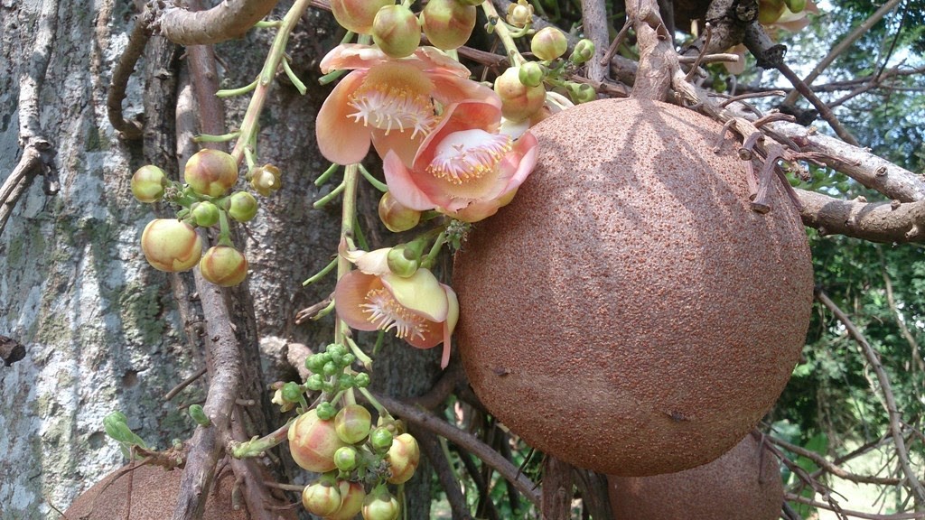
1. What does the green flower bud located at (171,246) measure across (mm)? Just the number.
26
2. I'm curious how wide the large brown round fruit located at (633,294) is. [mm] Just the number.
172
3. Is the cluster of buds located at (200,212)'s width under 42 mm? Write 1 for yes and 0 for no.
0
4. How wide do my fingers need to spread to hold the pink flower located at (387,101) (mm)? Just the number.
78
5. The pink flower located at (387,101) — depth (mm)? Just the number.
507
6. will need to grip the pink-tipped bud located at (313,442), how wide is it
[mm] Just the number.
24
